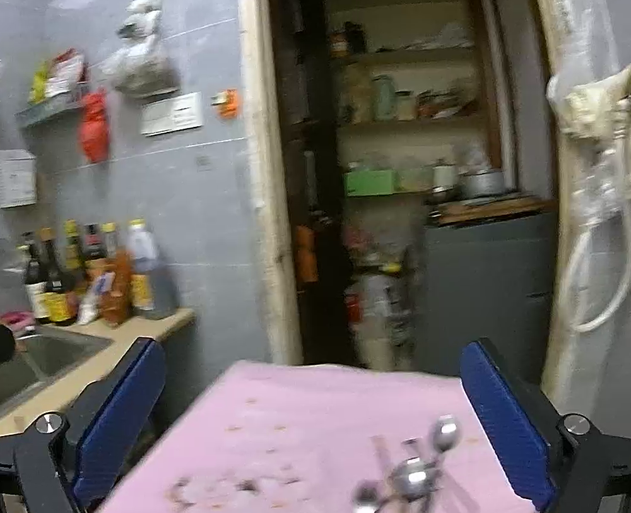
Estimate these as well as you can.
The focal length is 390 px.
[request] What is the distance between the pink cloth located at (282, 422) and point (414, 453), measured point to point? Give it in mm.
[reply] 193
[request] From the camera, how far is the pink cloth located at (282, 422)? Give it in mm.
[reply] 525
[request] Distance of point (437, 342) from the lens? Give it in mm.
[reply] 1213
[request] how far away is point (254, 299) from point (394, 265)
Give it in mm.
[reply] 1224
